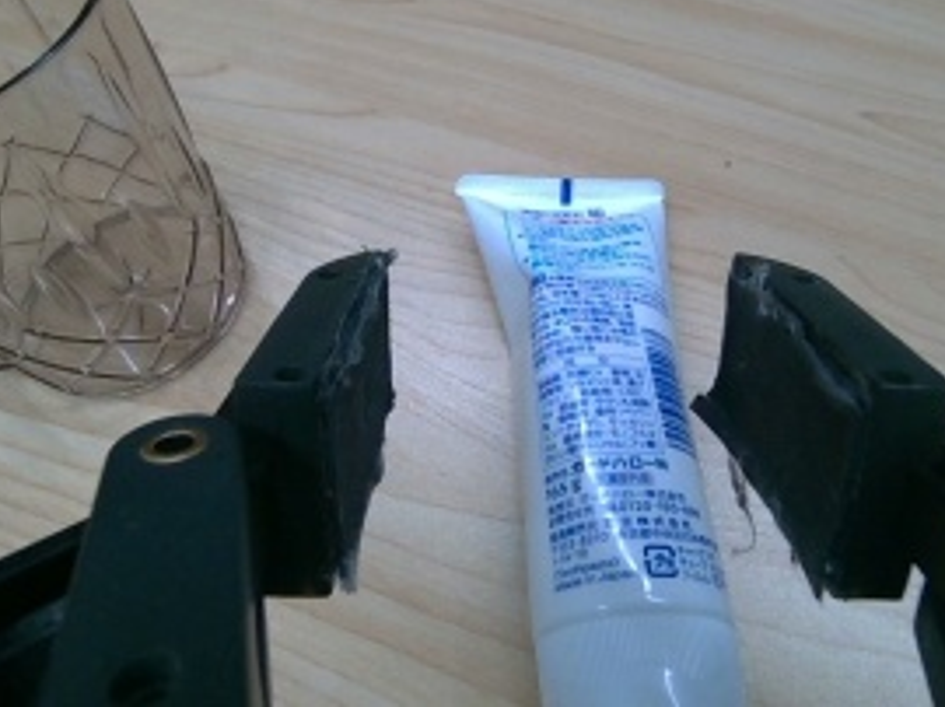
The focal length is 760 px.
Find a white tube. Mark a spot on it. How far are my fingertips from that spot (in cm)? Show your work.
Where the fingertips would meet: pixel (555, 331), depth ~ 11.2 cm
White tube: pixel (635, 624), depth ~ 13.5 cm
Ahead = object depth - fingertip depth = 13.5 - 11.2 = 2.3 cm
Right of the fingertips ~ 1.6 cm
Down from the fingertips ~ 5.4 cm
Distance = sqrt(ahead**2 + right**2 + down**2) = sqrt(2.3**2 + 1.6**2 + 5.4**2) = 6.1 cm
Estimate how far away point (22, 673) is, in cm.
6.1
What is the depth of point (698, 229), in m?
0.230
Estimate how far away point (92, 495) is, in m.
0.194
